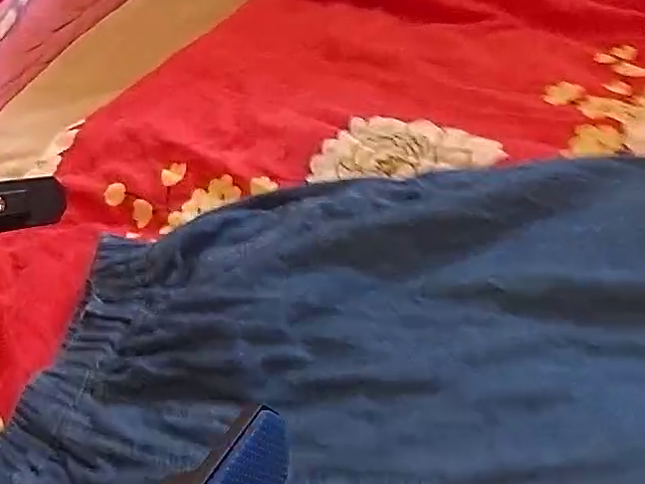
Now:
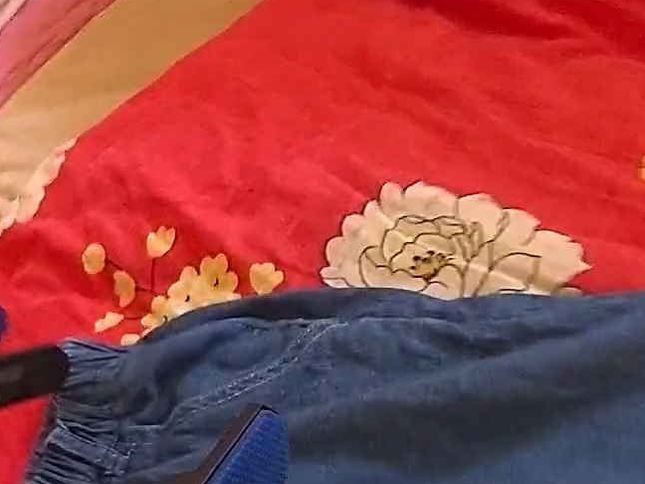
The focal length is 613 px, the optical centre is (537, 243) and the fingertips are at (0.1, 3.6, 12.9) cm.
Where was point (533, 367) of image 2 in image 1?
[469, 201]
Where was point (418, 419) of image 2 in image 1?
[390, 232]
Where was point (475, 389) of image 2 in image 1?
[426, 215]
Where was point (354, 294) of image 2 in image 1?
[334, 184]
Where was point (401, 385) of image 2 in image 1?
[376, 220]
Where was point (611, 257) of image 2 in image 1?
[524, 148]
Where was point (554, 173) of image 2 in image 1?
[478, 104]
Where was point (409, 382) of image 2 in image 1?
[382, 217]
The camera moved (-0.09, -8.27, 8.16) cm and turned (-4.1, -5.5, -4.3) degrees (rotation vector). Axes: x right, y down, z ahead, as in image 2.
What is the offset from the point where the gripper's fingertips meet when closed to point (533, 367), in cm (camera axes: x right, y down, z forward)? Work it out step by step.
Match in image 1: (469, 201)
Lens distortion: small
With the camera's turn undone = (469, 201) rotated by (4.1, 5.5, 4.3) degrees = (533, 154)
Disparity in y = 154 - 367 = -213 px
Pixels from centre = 154 - 243 = -89 px
Depth = (focal length × move down - pixels from centre × move ahead) / disparity = (613 × (-8.27) - (-89) × 8.16) / (-213) = (-5069.51 - (-726.24)) / (-213) = -4343.27 / (-213) = 20.4 cm
Right of the camera = (x - centre x) × depth / focal length = (533 - 537) × 20.4 / 613 = -0.1 cm
Down from the camera = (y - centre y) × depth / focal length = (367 - 243) × 20.4 / 613 = 4.1 cm
From the fingertips = (right, down, depth) - fingertips = (-0.1, 4.1, 20.4) - (0.1, 3.6, 12.9) = (-0.2, 0.5, 7.5) cm
If I closed now, would that point be between the fingertips? no
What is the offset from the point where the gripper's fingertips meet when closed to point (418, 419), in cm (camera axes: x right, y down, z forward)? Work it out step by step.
Match in image 1: (390, 232)
Lens distortion: small
With the camera's turn undone = (390, 232) rotated by (4.1, 5.5, 4.3) degrees = (453, 180)
Disparity in y = 180 - 419 = -239 px
Pixels from centre = 180 - 243 = -63 px
Depth = (focal length × move down - pixels from centre × move ahead) / disparity = (613 × (-8.27) - (-63) × 8.16) / (-239) = (-5069.51 - (-514.08)) / (-239) = -4555.43 / (-239) = 19.1 cm
Right of the camera ≈ -3.9 cm
Down from the camera ≈ 5.7 cm
From the fingertips = (right, down, depth) - fingertips = (-3.9, 5.7, 19.1) - (0.1, 3.6, 12.9) = (-4.0, 2.1, 6.2) cm
If I closed now, would that point be between the fingertips? no
